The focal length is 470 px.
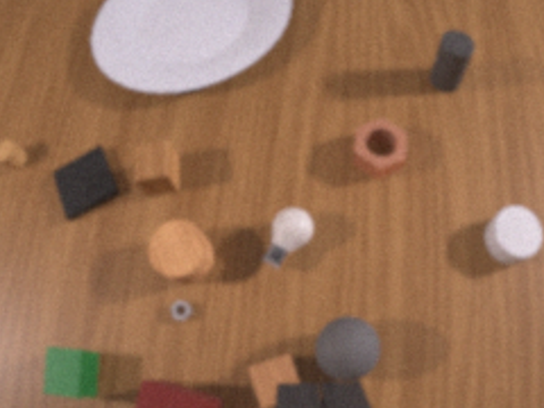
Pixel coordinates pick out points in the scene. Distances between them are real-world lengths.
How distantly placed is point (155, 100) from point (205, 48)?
0.07m

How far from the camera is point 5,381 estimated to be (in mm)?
324

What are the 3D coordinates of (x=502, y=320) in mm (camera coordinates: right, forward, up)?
(170, 307, -82)

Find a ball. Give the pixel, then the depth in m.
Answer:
(347, 347), 0.271 m

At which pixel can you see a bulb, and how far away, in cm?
[289, 234], 32.0 cm

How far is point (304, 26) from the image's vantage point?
1.382 feet

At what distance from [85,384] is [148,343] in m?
0.06

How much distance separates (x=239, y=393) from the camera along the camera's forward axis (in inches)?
12.10

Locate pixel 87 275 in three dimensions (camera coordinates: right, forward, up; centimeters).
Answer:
(-14.8, 35.1, -5.5)

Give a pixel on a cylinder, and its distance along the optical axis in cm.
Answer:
(180, 252), 32.0 cm

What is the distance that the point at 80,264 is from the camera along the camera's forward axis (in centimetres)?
35.5

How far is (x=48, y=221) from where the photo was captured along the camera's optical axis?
0.37 m

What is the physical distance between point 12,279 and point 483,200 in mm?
397

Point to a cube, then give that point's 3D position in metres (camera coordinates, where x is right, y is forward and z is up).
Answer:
(273, 375), at (0.001, 0.283, -0.109)

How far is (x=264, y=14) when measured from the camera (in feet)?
1.37

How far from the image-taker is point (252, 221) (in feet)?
1.16

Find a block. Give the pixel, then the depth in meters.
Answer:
(71,372), 0.294 meters

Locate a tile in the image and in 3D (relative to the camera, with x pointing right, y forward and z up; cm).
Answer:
[85, 182], at (-15.7, 37.2, 2.1)

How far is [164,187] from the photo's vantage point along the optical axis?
0.36m
